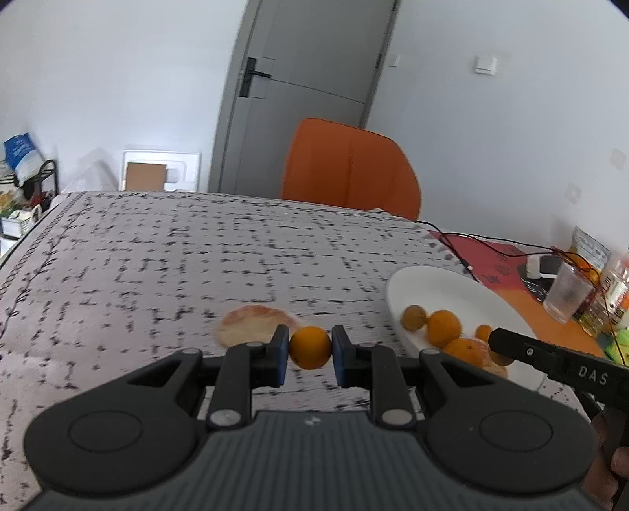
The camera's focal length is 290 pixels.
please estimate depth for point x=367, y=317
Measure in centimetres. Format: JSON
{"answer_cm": 29.4}
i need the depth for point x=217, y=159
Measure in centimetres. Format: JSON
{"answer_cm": 153.2}
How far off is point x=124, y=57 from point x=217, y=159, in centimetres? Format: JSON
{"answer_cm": 85.6}
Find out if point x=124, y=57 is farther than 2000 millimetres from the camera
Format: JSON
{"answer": false}
